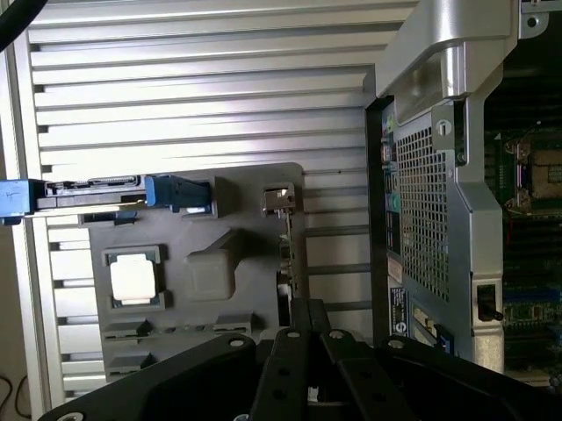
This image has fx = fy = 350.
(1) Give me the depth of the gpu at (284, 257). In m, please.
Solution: 0.278 m
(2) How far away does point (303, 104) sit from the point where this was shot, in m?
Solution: 0.346 m
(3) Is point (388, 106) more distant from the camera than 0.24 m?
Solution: yes
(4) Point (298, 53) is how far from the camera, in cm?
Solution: 34.1 cm
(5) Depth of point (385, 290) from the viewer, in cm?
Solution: 33.8 cm
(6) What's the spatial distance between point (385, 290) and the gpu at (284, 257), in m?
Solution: 0.123 m
